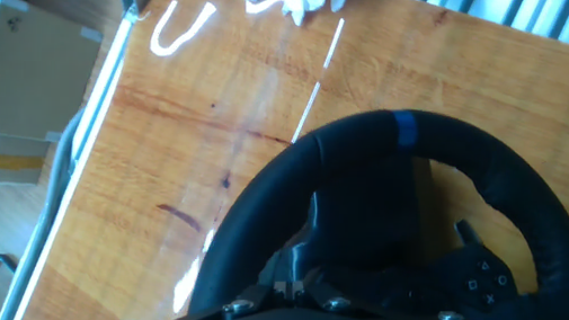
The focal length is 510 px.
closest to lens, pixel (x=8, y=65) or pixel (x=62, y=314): Pixel (x=62, y=314)
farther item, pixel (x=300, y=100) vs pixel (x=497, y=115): Pixel (x=300, y=100)
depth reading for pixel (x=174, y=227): 0.57m
